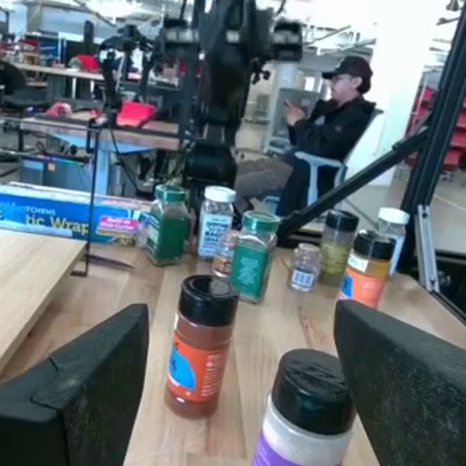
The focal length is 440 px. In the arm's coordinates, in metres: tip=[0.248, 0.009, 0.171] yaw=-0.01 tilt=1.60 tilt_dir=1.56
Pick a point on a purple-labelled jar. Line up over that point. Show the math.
Purple-labelled jar: pixel (303, 415)
Going straight down, the gripper lands: below the image
Gap right in the image ≈ 0.053 m
Gap up in the image ≈ 0.076 m
Image right, in the arm's axes = (cos(yaw), sin(yaw)) = (cos(-0.01), sin(-0.01)) = (1.000, -0.010)
Image up, in the arm's axes = (-sin(yaw), cos(yaw)) = (0.010, 1.000)
Move = gap right × image right + gap up × image up = 0.053 × (1.000, -0.010) + 0.076 × (0.010, 1.000) = (0.054, 0.075) m
Target = tip + move = (0.248, 0.009) + (0.054, 0.075) = (0.302, 0.084) m
Distance to move = √(0.054² + 0.075²) = 0.092 m
Already lined up (within 0.02 m)? 0.092 ≥ 0.02, so no
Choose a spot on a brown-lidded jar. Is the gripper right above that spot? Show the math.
Brown-lidded jar: pixel (202, 342)
Going straight down, the gripper lands: below the image
Gap right in the image ≈ 0.009 m
Gap up in the image ≈ 0.180 m
Image right, in the arm's axes = (cos(yaw), sin(yaw)) = (cos(-0.01), sin(-0.01)) = (1.000, -0.010)
Image up, in the arm's axes = (-sin(yaw), cos(yaw)) = (0.010, 1.000)
Move = gap right × image right + gap up × image up = 0.009 × (1.000, -0.010) + 0.180 × (0.010, 1.000) = (0.011, 0.180) m
Target = tip + move = (0.248, 0.009) + (0.011, 0.180) = (0.259, 0.189) m
Distance to move = √(0.011² + 0.180²) = 0.180 m
Lined up (within 0.02 m)? 0.180 ≥ 0.02, so no
